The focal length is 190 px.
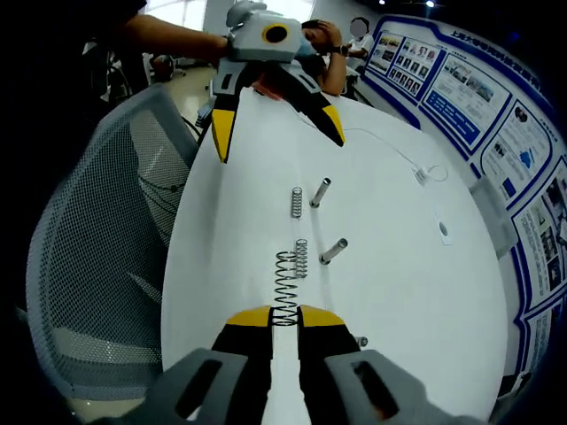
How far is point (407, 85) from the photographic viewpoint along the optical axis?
6.515 ft

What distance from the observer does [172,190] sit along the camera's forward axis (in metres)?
0.29

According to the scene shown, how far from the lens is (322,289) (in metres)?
0.23

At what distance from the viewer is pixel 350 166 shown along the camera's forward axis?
0.39m

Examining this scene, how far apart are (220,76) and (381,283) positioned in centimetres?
34.7

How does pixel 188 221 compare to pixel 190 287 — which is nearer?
pixel 190 287

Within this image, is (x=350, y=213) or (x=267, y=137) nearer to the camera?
(x=350, y=213)

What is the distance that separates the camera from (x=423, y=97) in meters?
1.73

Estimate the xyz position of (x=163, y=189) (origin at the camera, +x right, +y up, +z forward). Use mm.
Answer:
(-215, 53, 273)

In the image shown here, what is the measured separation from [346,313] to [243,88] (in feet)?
2.32

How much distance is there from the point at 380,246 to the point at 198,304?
29.0cm

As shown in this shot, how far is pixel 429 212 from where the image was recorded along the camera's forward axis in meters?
0.38

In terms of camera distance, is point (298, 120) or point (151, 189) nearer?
point (151, 189)

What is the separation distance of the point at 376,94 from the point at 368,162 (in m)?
3.77

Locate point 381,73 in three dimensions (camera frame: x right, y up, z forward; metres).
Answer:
(1.896, 2.905, 2.525)

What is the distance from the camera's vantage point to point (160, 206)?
0.875ft

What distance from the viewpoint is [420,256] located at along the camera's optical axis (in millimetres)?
300
